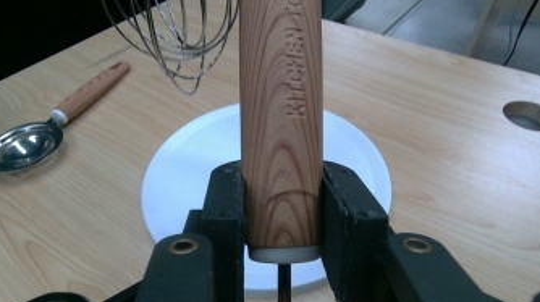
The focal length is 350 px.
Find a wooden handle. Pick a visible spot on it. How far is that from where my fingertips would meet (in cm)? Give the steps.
Where the fingertips would meet: at (287, 201), depth ≈ 11.2 cm
Wooden handle: at (280, 10), depth ≈ 9.3 cm
Forward = object depth − fingertip depth = 9.3 − 11.2 = -1.9 cm
Right of the fingertips ≈ -0.3 cm
Down from the fingertips ≈ -5.2 cm
Total distance = √(forward² + right² + down²) = √((-1.9)² + (-0.3)² + (-5.2)²) = 5.5 cm
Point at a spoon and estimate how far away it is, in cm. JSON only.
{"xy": [25, 144], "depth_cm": 34.1}
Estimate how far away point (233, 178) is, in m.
0.096
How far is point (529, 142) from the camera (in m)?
0.328
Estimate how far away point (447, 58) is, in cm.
43.1
